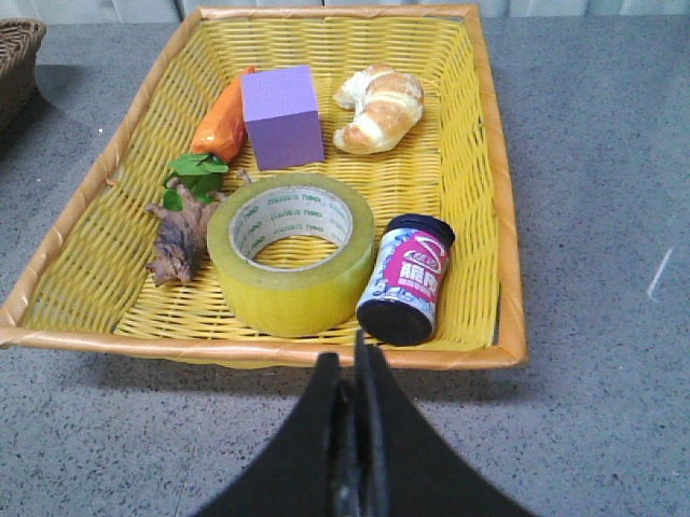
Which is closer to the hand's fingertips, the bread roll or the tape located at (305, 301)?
The tape
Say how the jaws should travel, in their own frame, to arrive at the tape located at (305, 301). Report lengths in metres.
Left: 0.027 m; down: 0.074 m; forward: 0.192 m
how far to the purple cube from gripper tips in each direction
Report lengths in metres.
Left: 0.058 m; up: 0.032 m; forward: 0.356 m
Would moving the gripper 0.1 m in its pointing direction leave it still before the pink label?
Yep
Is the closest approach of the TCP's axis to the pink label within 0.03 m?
Nope
